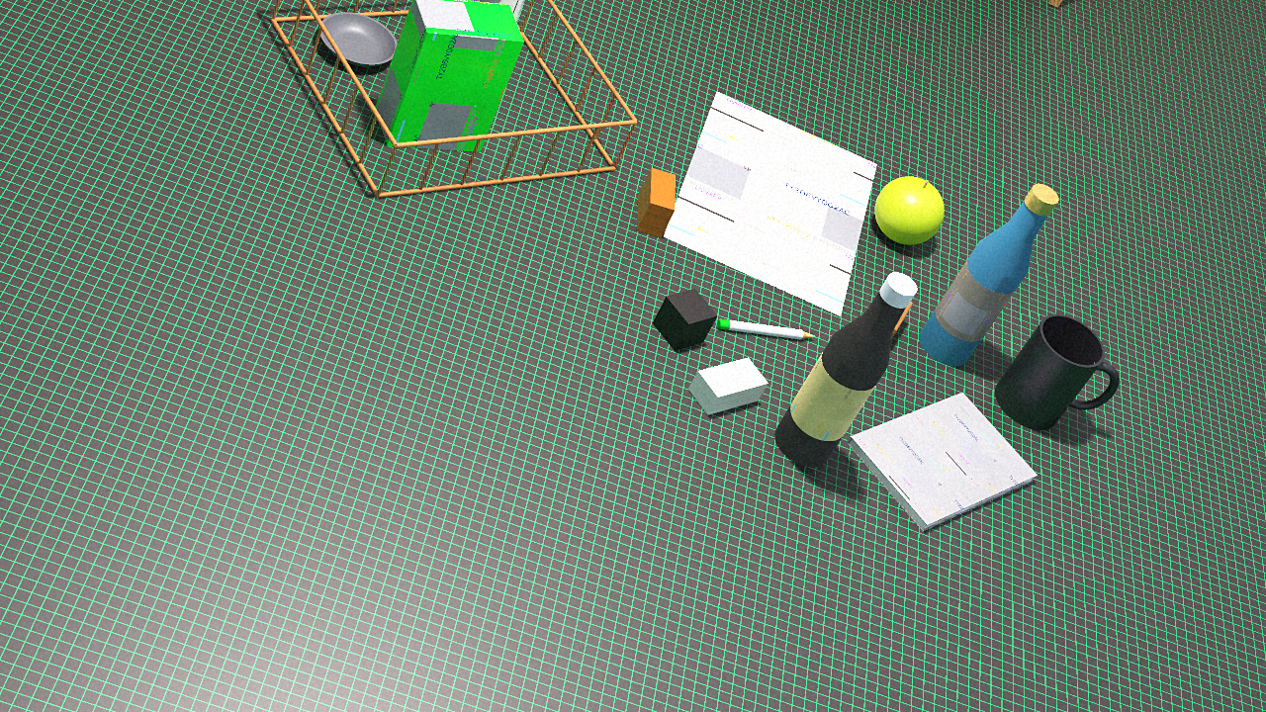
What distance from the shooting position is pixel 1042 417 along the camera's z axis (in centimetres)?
212.0

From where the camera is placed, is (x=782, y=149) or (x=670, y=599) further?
(x=782, y=149)

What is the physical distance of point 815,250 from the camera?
2213mm

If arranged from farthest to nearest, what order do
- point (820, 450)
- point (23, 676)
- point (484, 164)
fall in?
point (484, 164)
point (820, 450)
point (23, 676)

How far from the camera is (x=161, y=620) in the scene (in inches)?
62.27

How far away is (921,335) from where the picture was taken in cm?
216.7

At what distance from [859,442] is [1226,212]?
836mm

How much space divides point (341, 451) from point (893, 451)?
0.577 m

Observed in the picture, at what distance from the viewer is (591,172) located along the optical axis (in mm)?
2162

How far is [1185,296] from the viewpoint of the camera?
7.909ft

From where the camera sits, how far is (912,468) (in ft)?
6.578

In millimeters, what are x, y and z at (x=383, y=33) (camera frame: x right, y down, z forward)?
(-274, -355, 2184)

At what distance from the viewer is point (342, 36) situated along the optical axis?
7.121ft

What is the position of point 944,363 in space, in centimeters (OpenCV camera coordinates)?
(33.7, 0.8, 215.4)

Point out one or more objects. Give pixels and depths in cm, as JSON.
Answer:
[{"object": "bowl", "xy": [359, 39], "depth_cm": 217.8}, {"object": "book", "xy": [942, 460], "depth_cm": 202.9}]

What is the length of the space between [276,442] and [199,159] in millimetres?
362

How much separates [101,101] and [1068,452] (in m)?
1.066

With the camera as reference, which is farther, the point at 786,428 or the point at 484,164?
the point at 484,164
